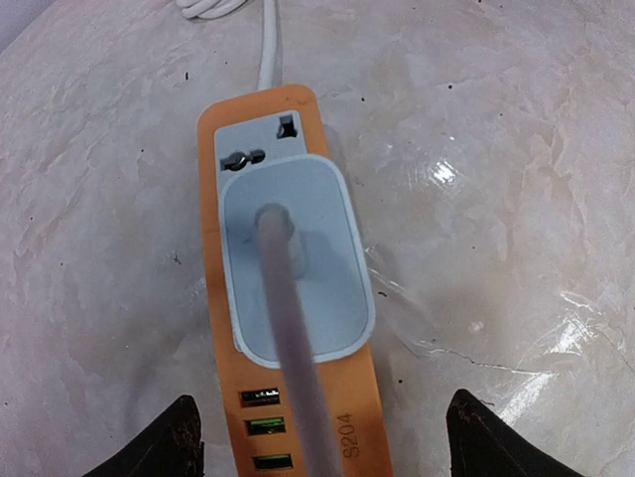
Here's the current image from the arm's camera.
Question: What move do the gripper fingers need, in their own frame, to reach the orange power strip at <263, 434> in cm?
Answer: left by 1.8 cm; down by 0.9 cm; back by 0.3 cm

